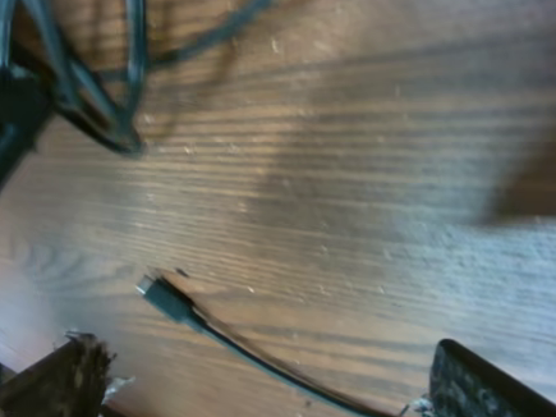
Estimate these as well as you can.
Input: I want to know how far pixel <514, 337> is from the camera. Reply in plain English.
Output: Maybe 121 mm.
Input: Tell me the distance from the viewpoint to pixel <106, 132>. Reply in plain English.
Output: It's about 172 mm away.
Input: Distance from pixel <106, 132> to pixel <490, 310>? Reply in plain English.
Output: They're about 156 mm apart.
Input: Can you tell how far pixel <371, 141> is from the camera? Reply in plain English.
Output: It's 113 mm away.
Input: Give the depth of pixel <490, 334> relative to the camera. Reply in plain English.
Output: Roughly 125 mm.
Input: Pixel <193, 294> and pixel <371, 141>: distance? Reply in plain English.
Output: They're about 128 mm apart.
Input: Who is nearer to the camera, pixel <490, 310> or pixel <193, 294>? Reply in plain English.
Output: Pixel <490, 310>, by the look of it.
